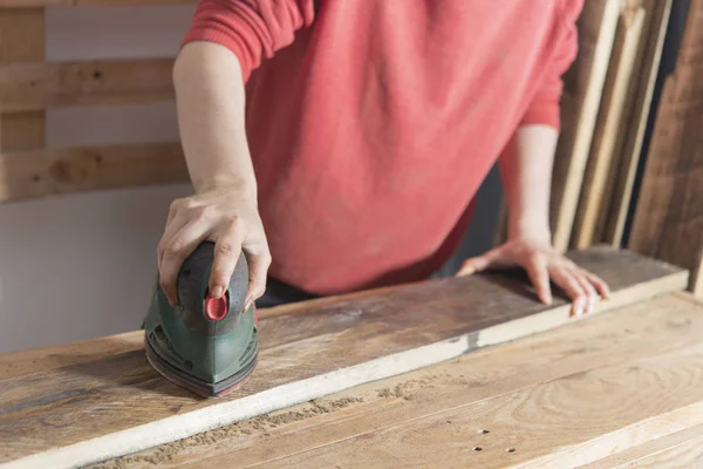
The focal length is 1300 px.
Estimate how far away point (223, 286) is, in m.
1.084
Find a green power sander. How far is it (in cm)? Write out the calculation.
Location: (203, 330)
Opposite edges: (203, 395), (204, 242)
Apparent span = sqrt((204 - 203)**2 + (395 - 242)**2) = 153 px
True span ~ 13.5 cm
Distance from the camera = focal length * true span / apparent span = 1300 * 13.5 / 153 = 114.7 cm
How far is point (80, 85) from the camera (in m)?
1.658
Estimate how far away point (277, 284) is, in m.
1.533
